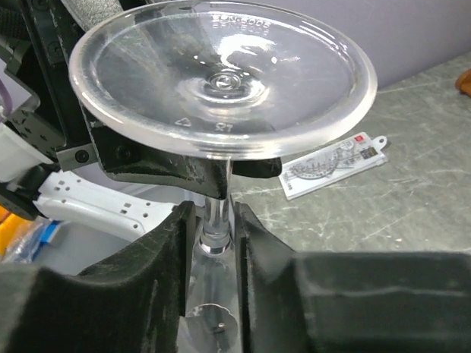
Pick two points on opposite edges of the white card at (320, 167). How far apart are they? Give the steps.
Real span ≈ 19.2 cm
Opposite edges: (281, 183), (386, 142)
Apparent span = √((386 − 281)² + (183 − 142)²) = 113 px
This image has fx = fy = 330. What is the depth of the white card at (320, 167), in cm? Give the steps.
Distance from the camera = focal length × real span ÷ apparent span = 330 × 19.2 ÷ 113 = 56.1 cm
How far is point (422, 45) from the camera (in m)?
0.631
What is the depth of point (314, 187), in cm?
55.7
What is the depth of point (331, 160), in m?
0.581
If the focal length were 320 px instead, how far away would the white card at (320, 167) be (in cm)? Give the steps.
Distance from the camera = focal length × real span ÷ apparent span = 320 × 19.2 ÷ 113 = 54.4 cm
